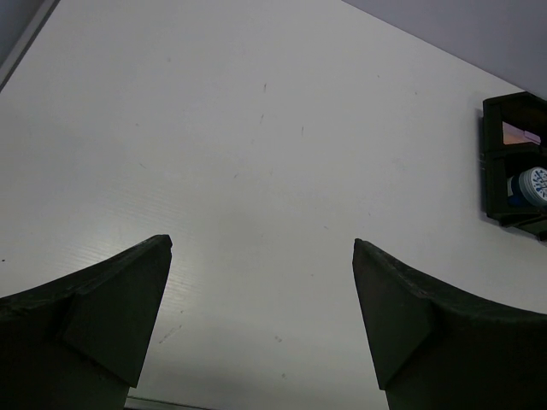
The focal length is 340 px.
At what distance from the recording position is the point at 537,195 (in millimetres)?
521

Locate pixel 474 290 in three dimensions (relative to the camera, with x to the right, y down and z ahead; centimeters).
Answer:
(30.7, 12.7, 50.8)

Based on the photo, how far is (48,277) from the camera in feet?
1.117

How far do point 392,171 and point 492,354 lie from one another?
1.668ft

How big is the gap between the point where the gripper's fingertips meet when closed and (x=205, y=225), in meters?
0.270

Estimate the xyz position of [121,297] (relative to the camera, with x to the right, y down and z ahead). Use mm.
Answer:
(-47, 28, 103)

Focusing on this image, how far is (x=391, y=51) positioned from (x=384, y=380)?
0.653 metres

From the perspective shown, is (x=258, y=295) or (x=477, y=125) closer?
(x=258, y=295)

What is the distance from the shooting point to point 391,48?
62.9 centimetres

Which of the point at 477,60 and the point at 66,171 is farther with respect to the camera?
the point at 477,60

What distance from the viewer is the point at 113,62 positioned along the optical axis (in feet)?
1.436

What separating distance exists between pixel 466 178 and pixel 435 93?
0.175 metres

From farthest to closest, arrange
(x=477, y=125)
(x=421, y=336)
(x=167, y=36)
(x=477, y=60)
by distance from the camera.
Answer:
(x=477, y=60) > (x=477, y=125) > (x=167, y=36) > (x=421, y=336)

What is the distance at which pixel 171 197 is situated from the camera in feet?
1.333

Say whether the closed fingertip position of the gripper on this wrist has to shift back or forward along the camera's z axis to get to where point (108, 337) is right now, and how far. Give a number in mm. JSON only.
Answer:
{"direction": "back", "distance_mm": 54}

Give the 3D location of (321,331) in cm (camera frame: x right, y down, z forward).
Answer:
(6.0, 15.3, 41.4)

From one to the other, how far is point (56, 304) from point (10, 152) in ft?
1.274

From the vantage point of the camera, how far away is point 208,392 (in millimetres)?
354

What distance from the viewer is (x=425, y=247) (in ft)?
1.654

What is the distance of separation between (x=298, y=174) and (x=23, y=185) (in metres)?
0.327

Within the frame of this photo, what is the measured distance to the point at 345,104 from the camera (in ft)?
1.787

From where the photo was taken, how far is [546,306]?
54.3 cm

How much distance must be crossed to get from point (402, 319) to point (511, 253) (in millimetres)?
593

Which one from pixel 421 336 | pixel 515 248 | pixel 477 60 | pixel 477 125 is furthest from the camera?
pixel 477 60

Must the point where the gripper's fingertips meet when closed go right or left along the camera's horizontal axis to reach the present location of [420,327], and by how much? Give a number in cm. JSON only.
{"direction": "right", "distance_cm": 4.1}

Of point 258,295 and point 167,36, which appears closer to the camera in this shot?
point 258,295

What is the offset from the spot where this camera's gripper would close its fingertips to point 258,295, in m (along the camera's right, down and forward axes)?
(-0.012, 0.088, 0.253)
